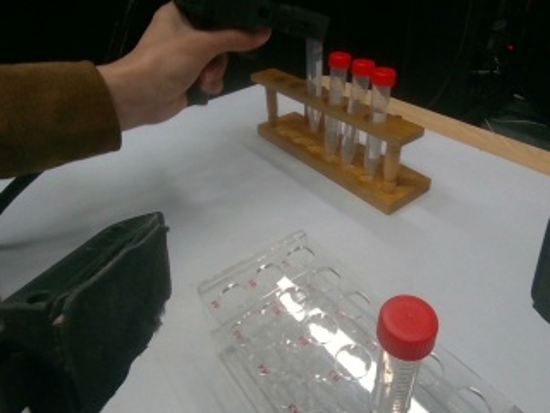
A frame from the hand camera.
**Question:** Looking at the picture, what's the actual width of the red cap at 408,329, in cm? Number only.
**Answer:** 2.1

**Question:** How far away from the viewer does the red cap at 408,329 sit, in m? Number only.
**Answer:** 0.128

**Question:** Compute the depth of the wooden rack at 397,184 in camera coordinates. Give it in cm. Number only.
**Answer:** 39.3

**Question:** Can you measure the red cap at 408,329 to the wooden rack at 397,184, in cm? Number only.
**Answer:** 27.8

